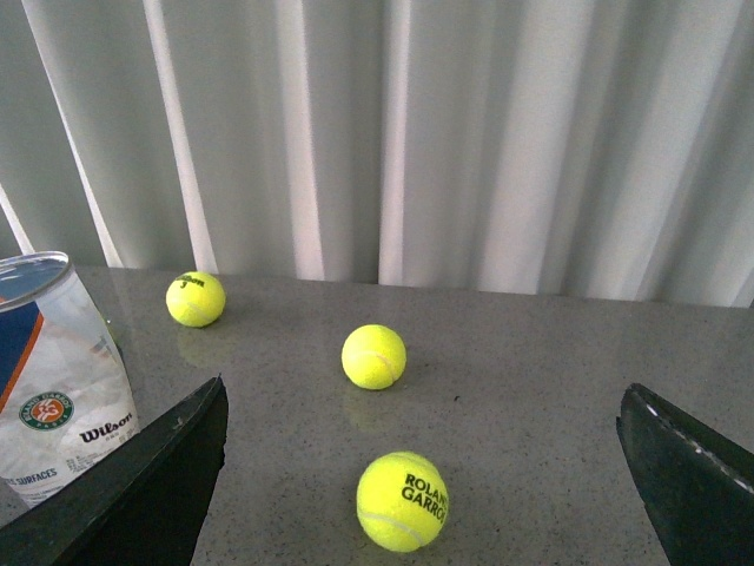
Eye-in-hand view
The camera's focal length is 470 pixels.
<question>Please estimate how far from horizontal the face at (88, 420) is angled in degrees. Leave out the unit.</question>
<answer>85</answer>
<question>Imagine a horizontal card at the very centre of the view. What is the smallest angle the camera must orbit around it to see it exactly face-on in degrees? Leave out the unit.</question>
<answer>61</answer>
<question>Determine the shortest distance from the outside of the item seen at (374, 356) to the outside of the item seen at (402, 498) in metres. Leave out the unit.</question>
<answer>0.13</answer>
